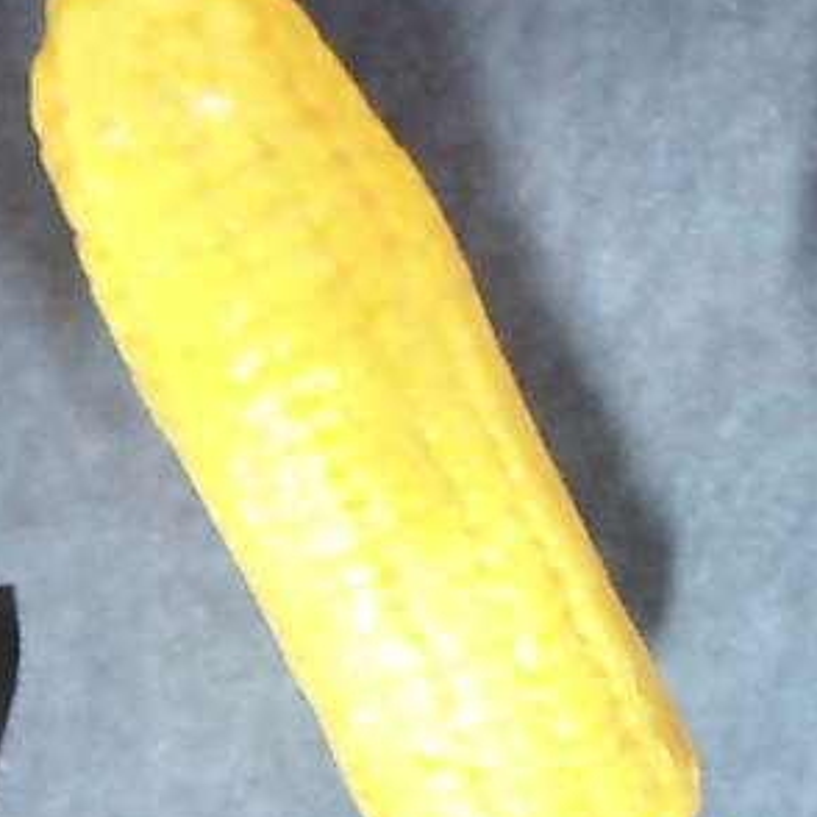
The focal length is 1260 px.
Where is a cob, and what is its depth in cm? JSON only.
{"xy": [354, 534], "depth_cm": 13.5}
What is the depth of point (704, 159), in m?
0.165
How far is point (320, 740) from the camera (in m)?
0.186
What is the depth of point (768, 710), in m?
0.196
